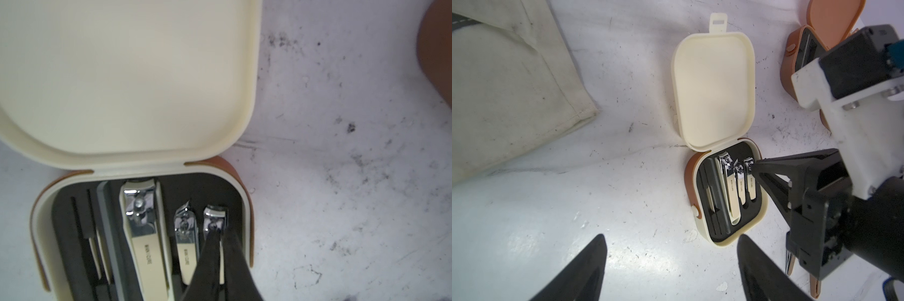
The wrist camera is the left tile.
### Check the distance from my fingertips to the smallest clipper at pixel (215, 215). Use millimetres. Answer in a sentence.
The gap is 11 mm.

